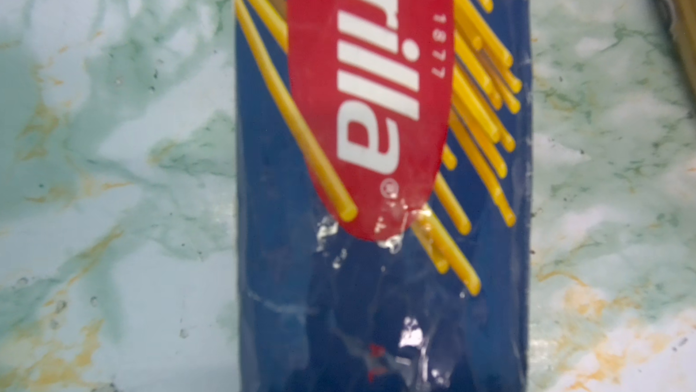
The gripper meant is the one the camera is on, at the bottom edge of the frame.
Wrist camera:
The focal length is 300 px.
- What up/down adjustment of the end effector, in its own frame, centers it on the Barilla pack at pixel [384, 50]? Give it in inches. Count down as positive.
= -3.4
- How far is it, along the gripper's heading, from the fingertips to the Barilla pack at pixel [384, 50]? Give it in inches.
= 0.3
